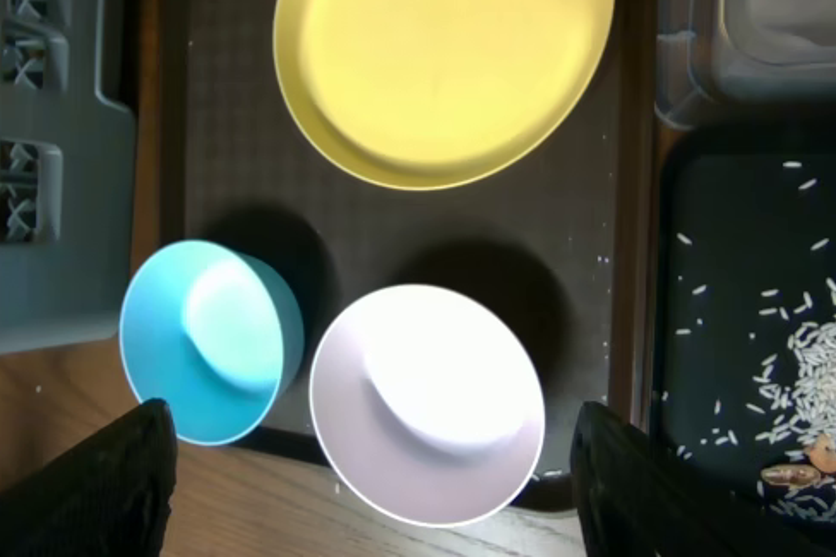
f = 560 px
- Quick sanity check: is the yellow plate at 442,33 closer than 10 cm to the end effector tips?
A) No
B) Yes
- A) No
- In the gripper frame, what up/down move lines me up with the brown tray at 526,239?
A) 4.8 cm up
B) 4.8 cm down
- B) 4.8 cm down
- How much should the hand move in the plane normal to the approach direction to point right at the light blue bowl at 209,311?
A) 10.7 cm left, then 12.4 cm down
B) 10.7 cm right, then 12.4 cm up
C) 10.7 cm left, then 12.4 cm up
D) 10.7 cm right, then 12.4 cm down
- A) 10.7 cm left, then 12.4 cm down
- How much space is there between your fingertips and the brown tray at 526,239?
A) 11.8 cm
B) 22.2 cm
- B) 22.2 cm
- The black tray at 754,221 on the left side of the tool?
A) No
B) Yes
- A) No
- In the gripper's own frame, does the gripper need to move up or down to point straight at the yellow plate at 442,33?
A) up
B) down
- A) up
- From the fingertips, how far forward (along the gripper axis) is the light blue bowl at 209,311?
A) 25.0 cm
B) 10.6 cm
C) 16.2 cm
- A) 25.0 cm
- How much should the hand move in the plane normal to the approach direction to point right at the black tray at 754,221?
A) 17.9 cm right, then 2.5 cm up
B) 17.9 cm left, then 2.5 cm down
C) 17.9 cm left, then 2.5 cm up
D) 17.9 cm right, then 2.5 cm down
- D) 17.9 cm right, then 2.5 cm down
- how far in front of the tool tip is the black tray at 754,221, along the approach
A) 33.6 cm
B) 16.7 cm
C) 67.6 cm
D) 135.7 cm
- B) 16.7 cm
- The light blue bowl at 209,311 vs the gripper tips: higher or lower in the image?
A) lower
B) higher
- B) higher
